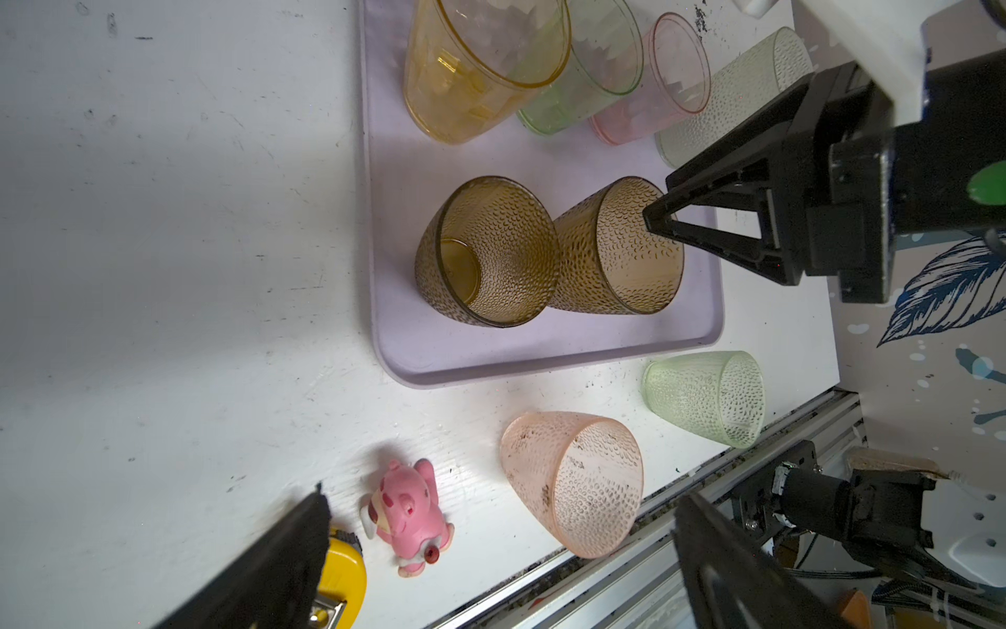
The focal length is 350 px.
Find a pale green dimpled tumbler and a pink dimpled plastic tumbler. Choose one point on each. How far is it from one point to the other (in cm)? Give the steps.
Pale green dimpled tumbler: at (703, 389), depth ≈ 28.0 cm
Pink dimpled plastic tumbler: at (584, 464), depth ≈ 26.1 cm
Difference across the image ≈ 10.9 cm
Depth difference = 28.0 - 26.1 = 1.9 cm
Distance = √(difference across the image² + depth difference²) = √(10.9² + 1.9²) = 11.1 cm
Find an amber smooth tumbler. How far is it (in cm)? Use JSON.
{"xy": [452, 99], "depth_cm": 19.8}
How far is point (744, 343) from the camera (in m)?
0.444
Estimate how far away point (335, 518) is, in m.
0.207
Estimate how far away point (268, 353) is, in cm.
19.7
